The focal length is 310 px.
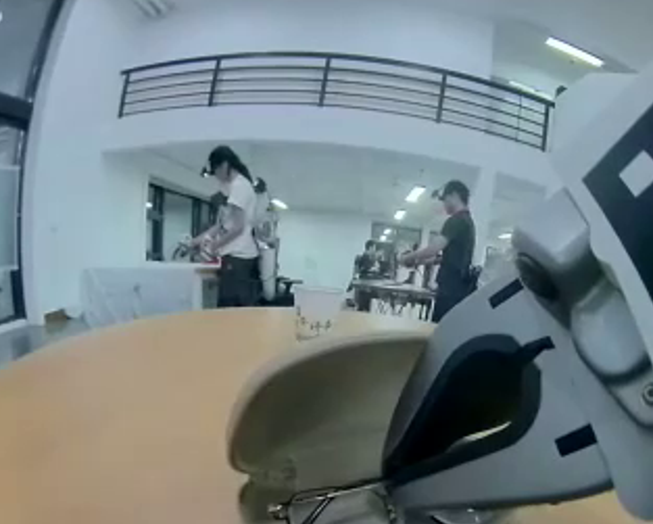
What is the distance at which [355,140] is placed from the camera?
12.772ft

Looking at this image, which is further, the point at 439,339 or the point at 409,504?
the point at 439,339

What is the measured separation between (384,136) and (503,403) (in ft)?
13.467

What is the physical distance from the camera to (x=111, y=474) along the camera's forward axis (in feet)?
0.492

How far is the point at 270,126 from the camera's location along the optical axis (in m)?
3.989

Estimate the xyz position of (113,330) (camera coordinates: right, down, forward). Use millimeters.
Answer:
(-333, 86, 449)

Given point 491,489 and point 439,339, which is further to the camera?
point 439,339

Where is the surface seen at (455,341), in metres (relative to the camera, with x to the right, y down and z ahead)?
(0.056, 0.032, 0.127)

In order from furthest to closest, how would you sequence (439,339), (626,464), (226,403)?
1. (226,403)
2. (439,339)
3. (626,464)

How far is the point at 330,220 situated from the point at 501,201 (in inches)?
100.46

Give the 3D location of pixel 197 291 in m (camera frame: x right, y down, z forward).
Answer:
(-0.834, 0.157, 2.023)

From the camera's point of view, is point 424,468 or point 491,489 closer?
point 491,489

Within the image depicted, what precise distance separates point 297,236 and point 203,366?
4899 millimetres

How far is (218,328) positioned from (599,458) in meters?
0.527

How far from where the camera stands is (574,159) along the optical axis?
0.253ft

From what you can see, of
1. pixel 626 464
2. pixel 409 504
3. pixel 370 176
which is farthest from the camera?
pixel 370 176

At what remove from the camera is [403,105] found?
3864mm

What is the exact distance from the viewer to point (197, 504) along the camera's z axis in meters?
0.136

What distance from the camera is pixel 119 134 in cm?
416.5

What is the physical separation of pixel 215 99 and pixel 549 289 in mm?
4755

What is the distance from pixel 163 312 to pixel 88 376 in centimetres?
194.9

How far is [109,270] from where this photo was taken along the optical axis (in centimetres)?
207.3

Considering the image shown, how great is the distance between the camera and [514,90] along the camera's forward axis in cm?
371.4
